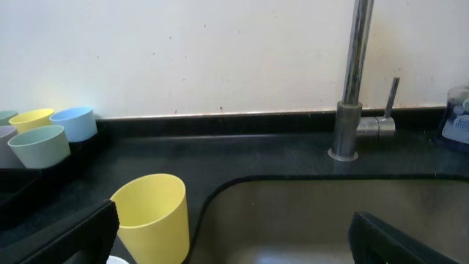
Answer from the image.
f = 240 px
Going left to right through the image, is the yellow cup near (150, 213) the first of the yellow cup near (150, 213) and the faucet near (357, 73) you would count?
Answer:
yes
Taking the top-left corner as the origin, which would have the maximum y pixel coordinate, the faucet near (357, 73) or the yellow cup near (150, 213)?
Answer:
the yellow cup
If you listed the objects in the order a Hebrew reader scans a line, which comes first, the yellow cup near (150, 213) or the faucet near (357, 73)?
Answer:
the faucet
